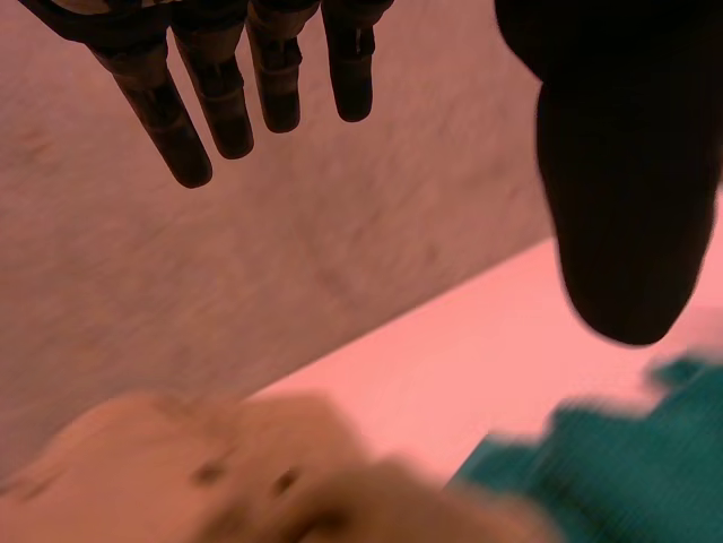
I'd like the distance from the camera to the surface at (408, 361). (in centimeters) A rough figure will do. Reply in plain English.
Seen from the camera, the surface at (408, 361) lies at a depth of 56 centimeters.
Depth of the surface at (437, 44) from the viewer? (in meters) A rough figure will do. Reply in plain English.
The z-distance from the camera to the surface at (437, 44) is 0.73 meters.
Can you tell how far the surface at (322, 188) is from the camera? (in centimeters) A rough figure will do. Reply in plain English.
The estimated depth of the surface at (322, 188) from the camera is 67 centimeters.
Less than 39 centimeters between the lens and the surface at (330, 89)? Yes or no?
No.
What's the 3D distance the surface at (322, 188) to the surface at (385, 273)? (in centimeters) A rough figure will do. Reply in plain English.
The surface at (385, 273) lies at a distance from the surface at (322, 188) of about 17 centimeters.
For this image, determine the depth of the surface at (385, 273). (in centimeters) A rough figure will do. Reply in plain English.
The surface at (385, 273) has a depth from the camera of 72 centimeters.
